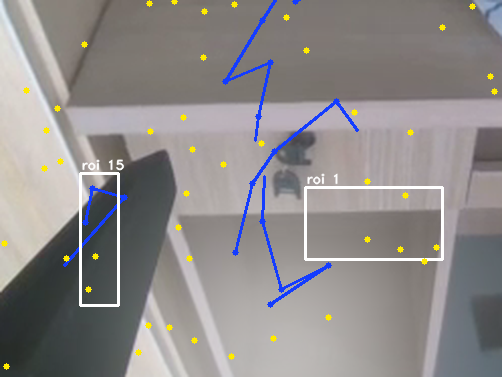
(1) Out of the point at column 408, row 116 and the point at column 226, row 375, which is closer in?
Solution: Depth-wise, of the point at column 408, row 116 and the point at column 226, row 375, the nearer is the point at column 408, row 116.
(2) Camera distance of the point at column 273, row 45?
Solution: The camera is separated from the point at column 273, row 45 by 21.7 inches.
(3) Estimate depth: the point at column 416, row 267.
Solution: From where the picture was taken, the point at column 416, row 267 is about 35.4 inches away.
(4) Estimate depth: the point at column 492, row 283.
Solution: The point at column 492, row 283 appears at a camera distance of 44.3 inches.
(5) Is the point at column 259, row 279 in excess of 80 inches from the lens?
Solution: nope
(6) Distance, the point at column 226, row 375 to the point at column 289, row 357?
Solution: The distance of the point at column 226, row 375 from the point at column 289, row 357 is about 4.6 inches.
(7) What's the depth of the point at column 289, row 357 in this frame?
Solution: The point at column 289, row 357 has a depth from the camera of 38.1 inches.
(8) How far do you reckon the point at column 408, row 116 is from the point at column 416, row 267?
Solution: distance from the point at column 408, row 116 to the point at column 416, row 267 is roughly 17.6 inches
